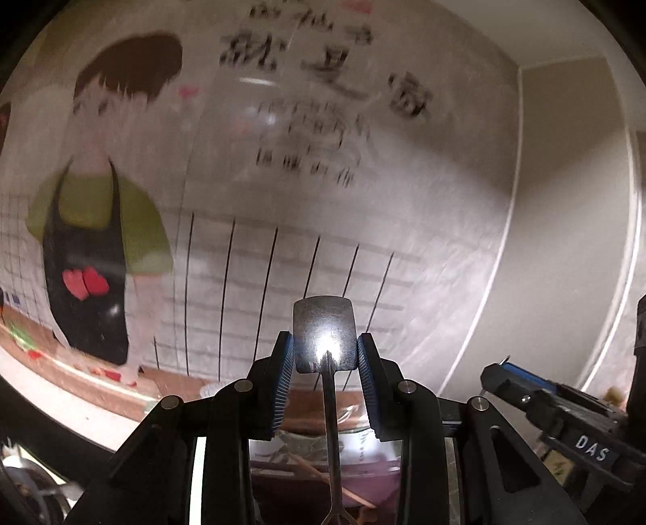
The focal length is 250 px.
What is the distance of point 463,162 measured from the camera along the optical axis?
0.24 metres

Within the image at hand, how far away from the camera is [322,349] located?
122mm

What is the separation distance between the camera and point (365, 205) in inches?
9.26

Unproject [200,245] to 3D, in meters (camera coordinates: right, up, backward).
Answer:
(-0.117, 0.026, -0.212)

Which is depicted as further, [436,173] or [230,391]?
[436,173]

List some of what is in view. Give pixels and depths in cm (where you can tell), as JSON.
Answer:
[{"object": "purple utensil box", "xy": [307, 481], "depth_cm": 17.7}, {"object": "stove burner", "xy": [24, 485]}, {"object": "square-headed metal spoon", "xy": [325, 337], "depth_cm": 12.4}, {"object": "cartoon cook sticker", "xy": [89, 250]}]

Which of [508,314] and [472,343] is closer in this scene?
[508,314]

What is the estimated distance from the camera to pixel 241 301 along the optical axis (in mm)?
238

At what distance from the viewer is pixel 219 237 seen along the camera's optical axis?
21.4 centimetres

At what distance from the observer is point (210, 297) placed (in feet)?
0.76

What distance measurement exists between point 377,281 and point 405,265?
3.7 cm

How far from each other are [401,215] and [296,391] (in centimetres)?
24.6

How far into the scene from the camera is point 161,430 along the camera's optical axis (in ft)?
0.17

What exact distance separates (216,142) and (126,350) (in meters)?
0.26

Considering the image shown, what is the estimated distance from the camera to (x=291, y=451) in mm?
273

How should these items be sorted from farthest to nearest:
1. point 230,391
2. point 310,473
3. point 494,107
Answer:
point 494,107 → point 310,473 → point 230,391

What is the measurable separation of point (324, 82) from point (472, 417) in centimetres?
26.5

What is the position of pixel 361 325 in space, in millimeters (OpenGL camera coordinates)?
(43, -60, -278)
